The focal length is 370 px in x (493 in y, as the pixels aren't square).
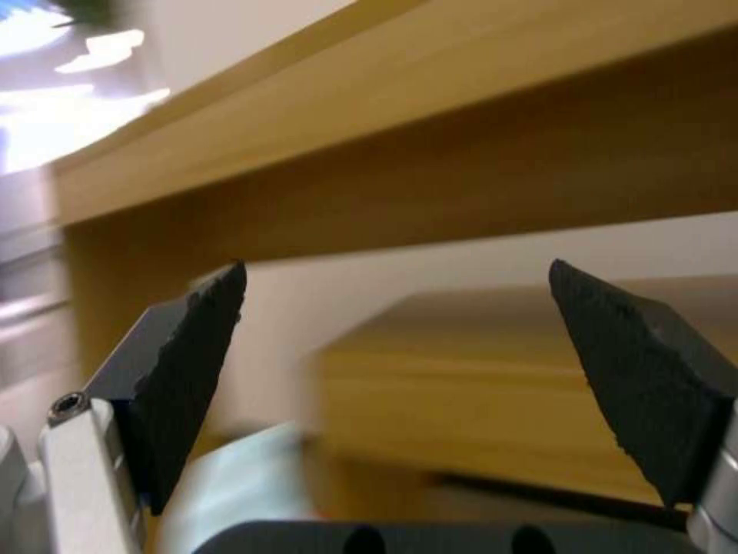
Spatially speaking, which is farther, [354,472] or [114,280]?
[114,280]

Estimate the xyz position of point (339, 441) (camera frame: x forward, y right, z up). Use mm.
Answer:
(529, -43, -174)

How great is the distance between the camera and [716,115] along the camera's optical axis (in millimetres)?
517

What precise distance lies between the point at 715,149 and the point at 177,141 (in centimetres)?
78.9

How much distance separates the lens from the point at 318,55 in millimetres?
434

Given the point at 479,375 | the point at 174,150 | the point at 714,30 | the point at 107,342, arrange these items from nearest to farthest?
the point at 714,30 < the point at 479,375 < the point at 174,150 < the point at 107,342

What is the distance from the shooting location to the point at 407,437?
0.476 m

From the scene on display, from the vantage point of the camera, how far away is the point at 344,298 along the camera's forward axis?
1289 millimetres

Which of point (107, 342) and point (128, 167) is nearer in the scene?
point (128, 167)

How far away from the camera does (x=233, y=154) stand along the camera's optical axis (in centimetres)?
52.3

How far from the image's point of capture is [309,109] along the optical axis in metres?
0.448

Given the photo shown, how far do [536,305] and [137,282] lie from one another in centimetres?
94.7

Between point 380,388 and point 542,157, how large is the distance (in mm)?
404

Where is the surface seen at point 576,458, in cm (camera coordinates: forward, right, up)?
(38.1, 21.1, -13.9)

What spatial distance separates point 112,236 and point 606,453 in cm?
105.4

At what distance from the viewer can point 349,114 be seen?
42.2 centimetres

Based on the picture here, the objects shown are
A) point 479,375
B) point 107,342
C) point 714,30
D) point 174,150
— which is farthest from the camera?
point 107,342

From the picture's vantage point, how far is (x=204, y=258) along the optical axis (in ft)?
3.701

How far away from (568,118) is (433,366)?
38.6 centimetres

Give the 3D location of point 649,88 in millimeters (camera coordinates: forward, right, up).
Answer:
(538, 404, 204)

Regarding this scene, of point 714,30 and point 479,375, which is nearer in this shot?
point 714,30

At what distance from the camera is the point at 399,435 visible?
1.576ft

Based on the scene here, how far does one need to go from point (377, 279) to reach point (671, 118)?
2.686ft
